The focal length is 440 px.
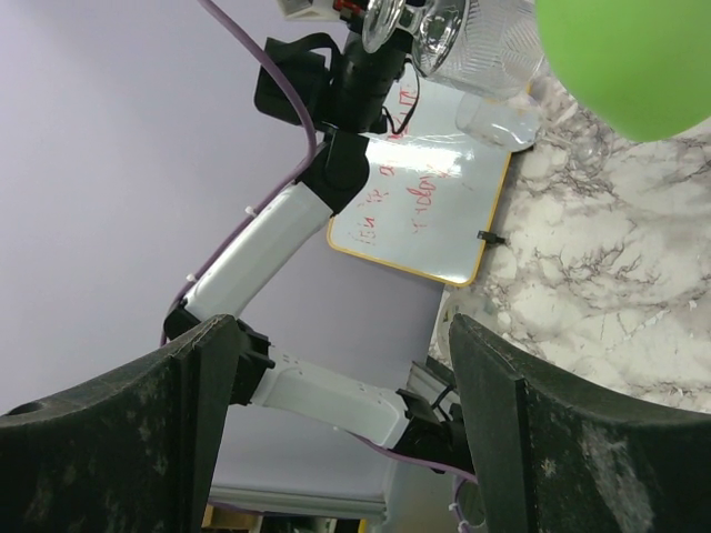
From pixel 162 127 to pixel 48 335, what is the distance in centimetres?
40.7

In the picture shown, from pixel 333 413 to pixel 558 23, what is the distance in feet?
1.42

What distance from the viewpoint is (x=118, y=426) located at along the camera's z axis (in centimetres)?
7.6

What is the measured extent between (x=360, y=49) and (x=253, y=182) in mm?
464

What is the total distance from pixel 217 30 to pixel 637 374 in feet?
2.69

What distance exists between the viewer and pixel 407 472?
814 mm

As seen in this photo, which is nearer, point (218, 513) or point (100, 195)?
point (100, 195)

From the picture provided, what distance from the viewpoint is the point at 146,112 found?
2.456 feet

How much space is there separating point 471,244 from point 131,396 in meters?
0.67

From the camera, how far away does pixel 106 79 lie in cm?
72.9

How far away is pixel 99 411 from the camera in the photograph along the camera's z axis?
7.2cm

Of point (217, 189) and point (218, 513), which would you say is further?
point (218, 513)

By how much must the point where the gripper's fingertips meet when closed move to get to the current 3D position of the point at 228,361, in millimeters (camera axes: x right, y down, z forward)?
(-36, 10, -11)

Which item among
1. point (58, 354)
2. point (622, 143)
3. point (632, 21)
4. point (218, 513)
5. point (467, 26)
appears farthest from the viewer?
point (218, 513)

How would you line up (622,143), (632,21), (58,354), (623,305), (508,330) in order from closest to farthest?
(632,21) → (623,305) → (622,143) → (508,330) → (58,354)

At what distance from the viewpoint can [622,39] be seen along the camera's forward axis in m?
0.21

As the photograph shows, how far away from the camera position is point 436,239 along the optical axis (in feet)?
2.39

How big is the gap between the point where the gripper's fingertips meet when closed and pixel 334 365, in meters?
0.73

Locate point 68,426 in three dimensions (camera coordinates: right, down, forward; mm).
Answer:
(-43, 23, 63)

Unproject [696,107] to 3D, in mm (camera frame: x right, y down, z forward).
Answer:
(172, -83, 220)

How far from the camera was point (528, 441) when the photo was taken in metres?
0.08

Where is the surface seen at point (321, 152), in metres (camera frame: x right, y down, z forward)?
(-0.037, -0.116, 0.434)

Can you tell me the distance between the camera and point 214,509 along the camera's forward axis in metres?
2.08

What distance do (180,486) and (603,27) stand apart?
256 mm

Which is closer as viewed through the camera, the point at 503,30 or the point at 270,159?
the point at 503,30

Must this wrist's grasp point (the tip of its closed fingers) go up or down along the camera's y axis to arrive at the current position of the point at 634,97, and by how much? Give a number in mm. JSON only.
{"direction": "up", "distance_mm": 110}

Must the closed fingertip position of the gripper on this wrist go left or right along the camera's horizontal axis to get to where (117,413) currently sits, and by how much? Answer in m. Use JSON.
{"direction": "left", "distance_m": 0.036}
